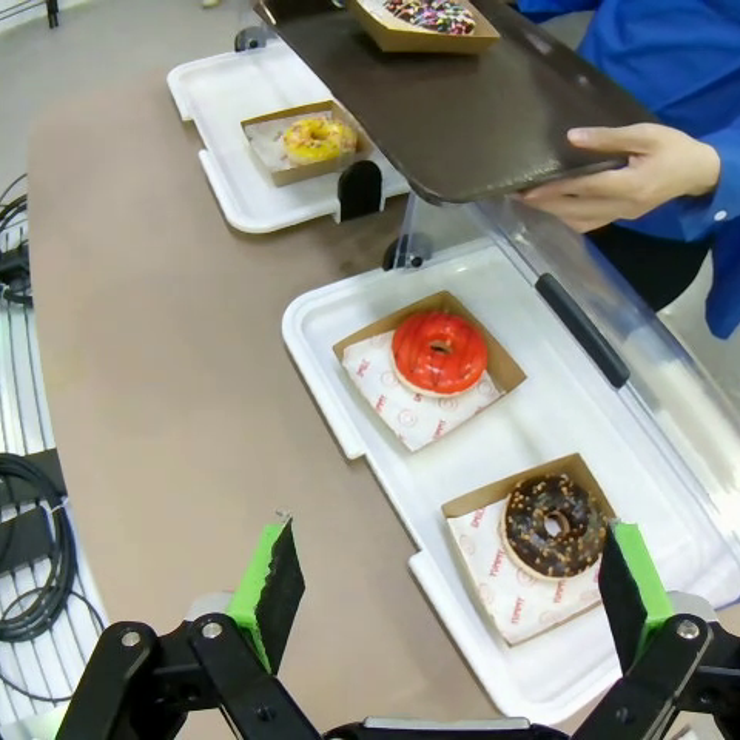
Do you know how wide the red donut at x=440, y=350 is (centimetres)? Answer in JSON.
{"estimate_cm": 8.8}
I want to know how far the chocolate donut at x=552, y=528 is from the camera. Measure in centimetres. Answer in JSON.
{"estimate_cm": 45.9}
